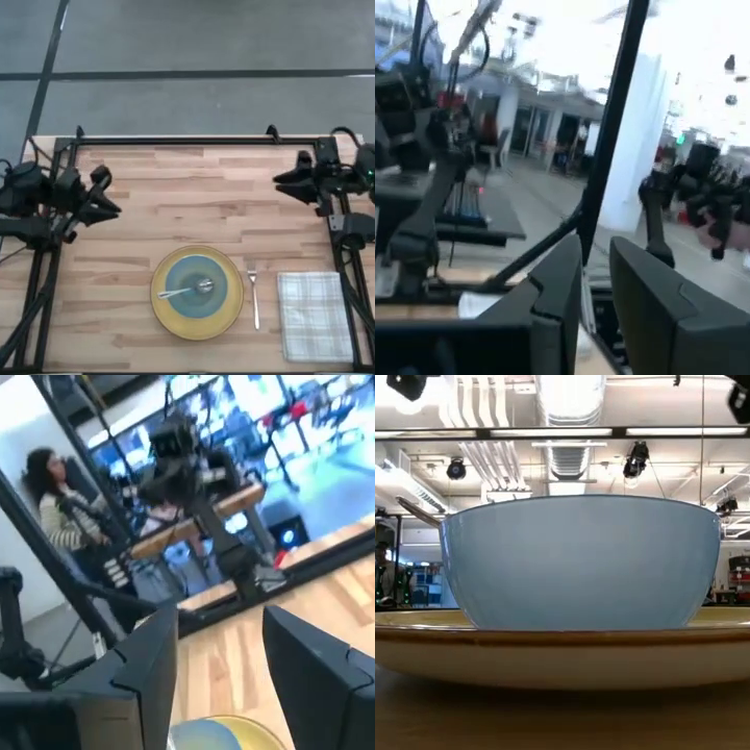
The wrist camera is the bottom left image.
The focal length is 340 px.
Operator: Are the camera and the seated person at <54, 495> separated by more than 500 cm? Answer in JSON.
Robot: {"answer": false}
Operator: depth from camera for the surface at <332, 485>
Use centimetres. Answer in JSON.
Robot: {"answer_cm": 373}
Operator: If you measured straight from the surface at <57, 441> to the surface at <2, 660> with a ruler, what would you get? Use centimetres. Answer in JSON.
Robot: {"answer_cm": 315}
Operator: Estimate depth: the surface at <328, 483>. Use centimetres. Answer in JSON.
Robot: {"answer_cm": 381}
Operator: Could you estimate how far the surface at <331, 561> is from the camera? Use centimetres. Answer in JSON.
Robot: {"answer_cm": 76}
